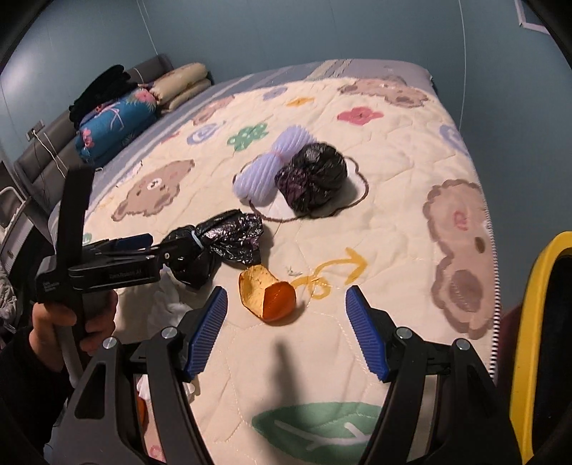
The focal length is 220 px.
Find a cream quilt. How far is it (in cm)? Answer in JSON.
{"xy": [290, 391], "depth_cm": 12.7}
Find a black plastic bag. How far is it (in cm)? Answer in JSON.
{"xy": [316, 171], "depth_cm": 21.1}
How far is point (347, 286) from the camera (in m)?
0.173
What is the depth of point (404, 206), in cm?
20.4
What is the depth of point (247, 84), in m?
1.121
